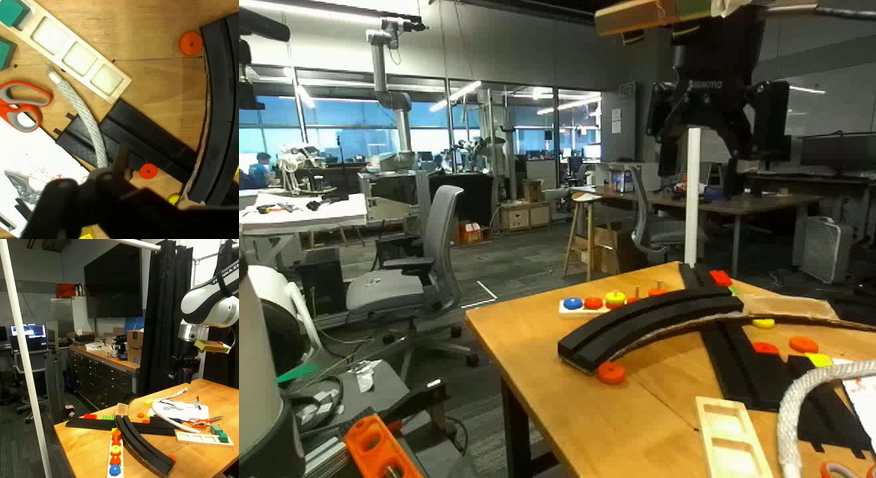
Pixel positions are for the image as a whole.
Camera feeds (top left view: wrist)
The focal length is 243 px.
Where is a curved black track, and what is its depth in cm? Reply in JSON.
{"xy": [225, 109], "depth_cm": 40.3}
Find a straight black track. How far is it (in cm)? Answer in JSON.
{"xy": [149, 133], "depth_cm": 43.6}
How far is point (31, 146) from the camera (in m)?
0.407
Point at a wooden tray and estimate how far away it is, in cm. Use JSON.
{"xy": [59, 54], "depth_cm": 36.8}
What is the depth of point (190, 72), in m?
0.418
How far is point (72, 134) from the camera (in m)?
0.412
